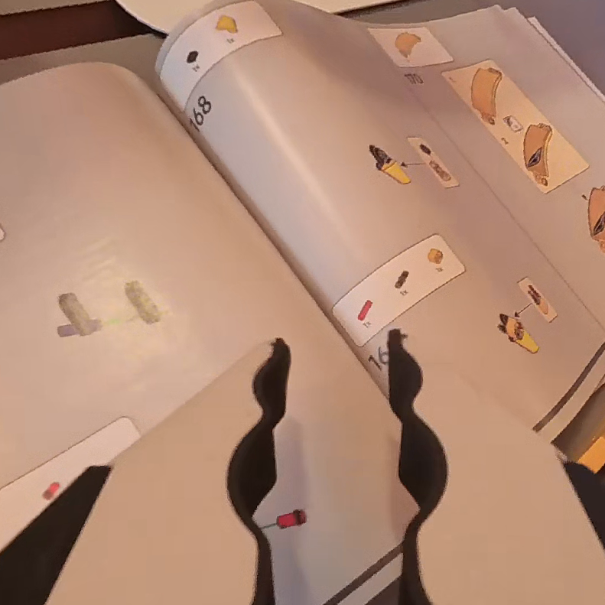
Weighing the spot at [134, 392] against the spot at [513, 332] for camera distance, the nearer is the spot at [134, 392].
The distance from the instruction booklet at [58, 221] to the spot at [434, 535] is 15.6 centimetres.
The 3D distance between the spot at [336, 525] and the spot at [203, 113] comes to 15.0 centimetres.
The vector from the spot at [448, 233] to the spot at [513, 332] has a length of 4.3 centimetres.
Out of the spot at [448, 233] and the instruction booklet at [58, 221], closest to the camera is the instruction booklet at [58, 221].
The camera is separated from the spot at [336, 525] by 16.1 centimetres.
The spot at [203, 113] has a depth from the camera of 23.2 centimetres.
